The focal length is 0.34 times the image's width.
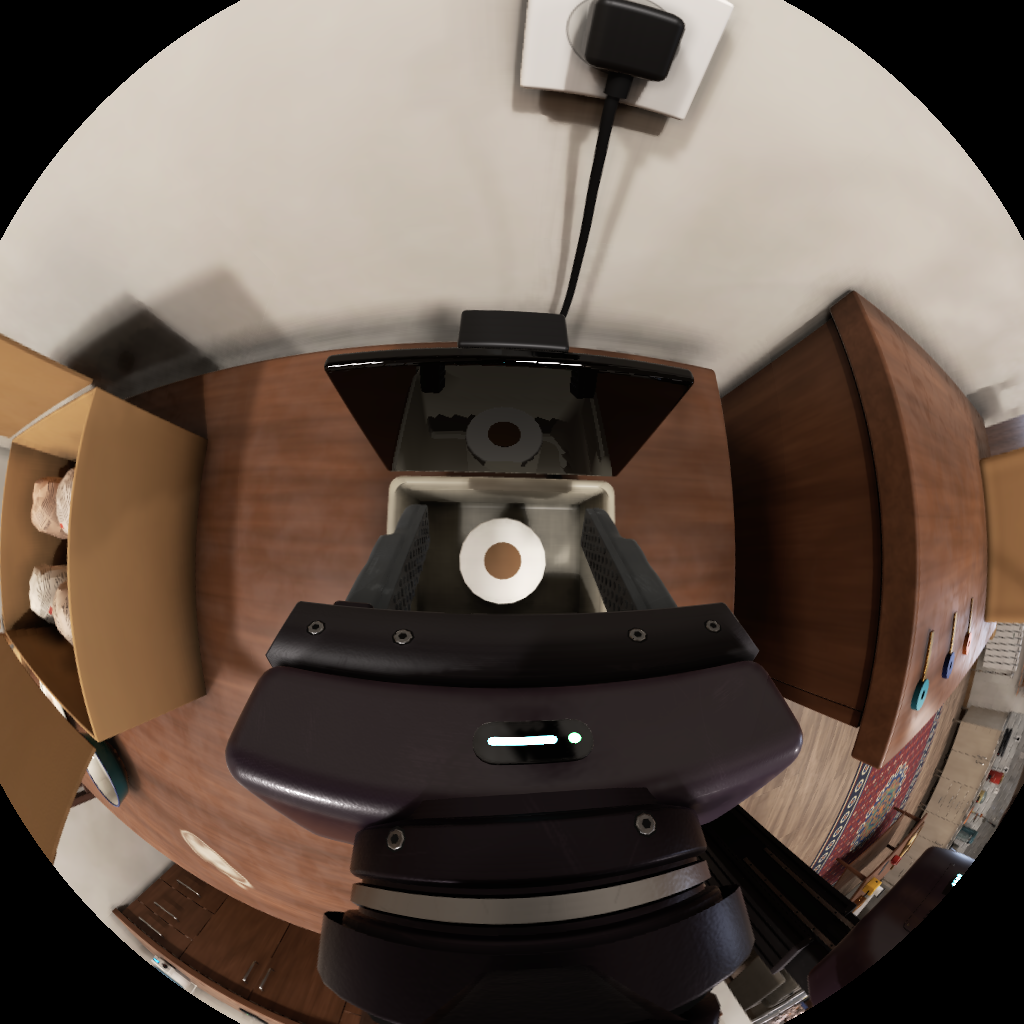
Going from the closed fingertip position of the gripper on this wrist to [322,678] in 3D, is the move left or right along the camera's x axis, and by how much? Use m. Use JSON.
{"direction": "left", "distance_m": 0.033}

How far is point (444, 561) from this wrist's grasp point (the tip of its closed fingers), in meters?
0.120

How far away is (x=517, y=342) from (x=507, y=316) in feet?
0.047

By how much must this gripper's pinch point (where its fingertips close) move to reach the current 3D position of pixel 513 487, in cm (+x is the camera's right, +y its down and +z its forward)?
(0.3, -2.1, 4.6)

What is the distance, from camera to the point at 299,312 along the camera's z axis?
26.3 cm

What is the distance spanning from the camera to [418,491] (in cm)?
22.6

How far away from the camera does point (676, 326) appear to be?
0.967 ft

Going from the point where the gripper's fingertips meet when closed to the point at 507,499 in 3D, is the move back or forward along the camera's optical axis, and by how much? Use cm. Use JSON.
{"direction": "forward", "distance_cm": 9.2}

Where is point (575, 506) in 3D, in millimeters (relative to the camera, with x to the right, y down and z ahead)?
(51, -4, 278)

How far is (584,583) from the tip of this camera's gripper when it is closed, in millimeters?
118

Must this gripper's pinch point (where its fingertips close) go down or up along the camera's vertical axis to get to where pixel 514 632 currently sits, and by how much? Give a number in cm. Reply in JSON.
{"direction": "down", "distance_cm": 1.9}

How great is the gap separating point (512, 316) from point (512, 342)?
1.4 cm

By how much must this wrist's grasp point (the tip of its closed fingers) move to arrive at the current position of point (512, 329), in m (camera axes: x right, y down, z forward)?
(0.003, -0.072, -0.050)

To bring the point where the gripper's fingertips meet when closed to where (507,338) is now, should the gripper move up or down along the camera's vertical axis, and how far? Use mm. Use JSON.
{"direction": "up", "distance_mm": 67}

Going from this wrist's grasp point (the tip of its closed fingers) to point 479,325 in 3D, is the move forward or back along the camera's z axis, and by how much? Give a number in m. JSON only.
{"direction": "back", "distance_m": 0.050}

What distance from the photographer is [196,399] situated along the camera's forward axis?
27.6cm

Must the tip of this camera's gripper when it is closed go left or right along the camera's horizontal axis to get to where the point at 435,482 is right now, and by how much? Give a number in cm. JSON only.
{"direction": "left", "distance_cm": 4.3}

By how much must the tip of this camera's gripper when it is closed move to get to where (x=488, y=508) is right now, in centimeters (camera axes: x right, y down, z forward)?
(-1.6, -0.9, 11.1)

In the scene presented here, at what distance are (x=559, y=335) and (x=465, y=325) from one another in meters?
0.034

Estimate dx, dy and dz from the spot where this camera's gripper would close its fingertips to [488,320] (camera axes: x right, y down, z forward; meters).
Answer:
(-0.006, -0.076, -0.049)
